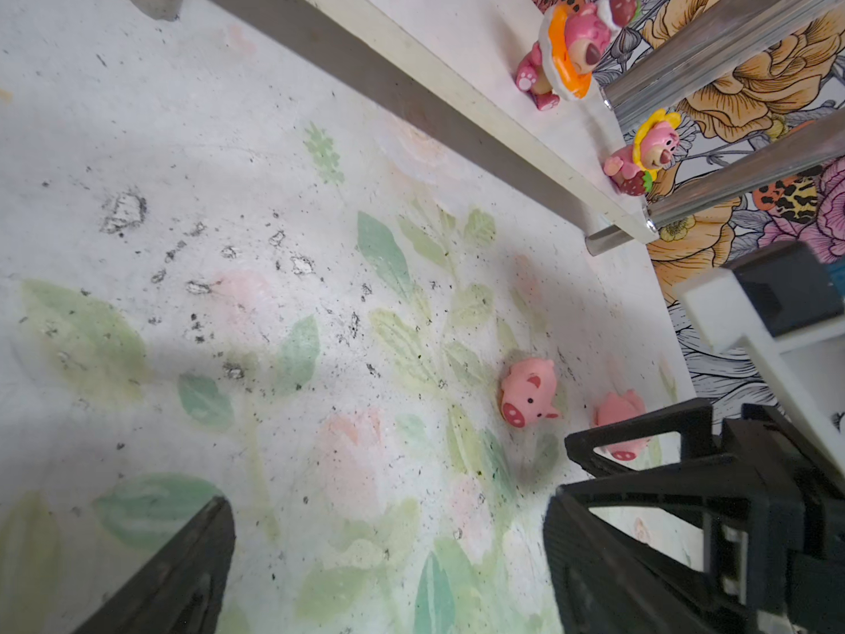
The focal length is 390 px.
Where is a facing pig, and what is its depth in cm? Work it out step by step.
Pixel: (528, 390)
Edge pixels: (499, 394), (556, 389)
Size in pixels = sqrt((556 - 499)^2 + (394 - 389)^2) = 57 px
Real size: about 3.8 cm
Depth = focal length * real size / size in pixels = 390 * 3.8 / 57 = 26.0 cm
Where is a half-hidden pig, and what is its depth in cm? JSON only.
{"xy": [615, 408], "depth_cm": 32.6}
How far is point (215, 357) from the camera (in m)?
0.143
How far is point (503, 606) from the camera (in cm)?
19.9
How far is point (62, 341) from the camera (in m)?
0.116
